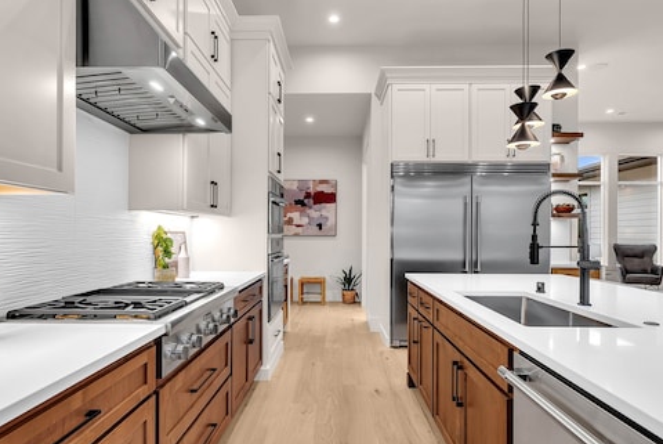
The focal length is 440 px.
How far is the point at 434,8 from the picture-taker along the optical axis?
182 inches

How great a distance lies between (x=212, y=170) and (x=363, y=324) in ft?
10.8

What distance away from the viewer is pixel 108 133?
2.32 metres

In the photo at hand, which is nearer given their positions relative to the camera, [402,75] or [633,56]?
[402,75]

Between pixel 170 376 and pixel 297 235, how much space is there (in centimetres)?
593

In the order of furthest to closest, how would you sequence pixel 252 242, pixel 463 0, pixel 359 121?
pixel 359 121 > pixel 463 0 > pixel 252 242

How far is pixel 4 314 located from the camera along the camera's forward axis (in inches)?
60.3

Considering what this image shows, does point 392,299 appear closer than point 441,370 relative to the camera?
No

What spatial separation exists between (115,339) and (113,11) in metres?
1.15

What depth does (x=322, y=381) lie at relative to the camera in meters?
3.37

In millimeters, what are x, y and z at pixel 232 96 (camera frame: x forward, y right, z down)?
(3575, -797, -1008)

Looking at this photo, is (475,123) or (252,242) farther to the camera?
(475,123)

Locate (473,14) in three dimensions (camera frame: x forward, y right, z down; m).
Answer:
(4.73, 1.50, -2.18)

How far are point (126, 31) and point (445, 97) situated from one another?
12.0 feet

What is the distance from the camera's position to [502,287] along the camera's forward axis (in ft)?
8.21

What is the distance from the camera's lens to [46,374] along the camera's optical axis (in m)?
0.91

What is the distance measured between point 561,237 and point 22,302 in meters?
6.55

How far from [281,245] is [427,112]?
2074mm

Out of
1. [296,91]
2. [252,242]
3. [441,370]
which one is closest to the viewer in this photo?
[441,370]

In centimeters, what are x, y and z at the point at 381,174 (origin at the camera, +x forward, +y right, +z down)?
(506, 58, -53)

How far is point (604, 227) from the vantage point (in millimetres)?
8403

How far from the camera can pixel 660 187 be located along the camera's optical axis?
28.4 feet

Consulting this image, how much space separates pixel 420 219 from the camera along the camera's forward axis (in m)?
4.54
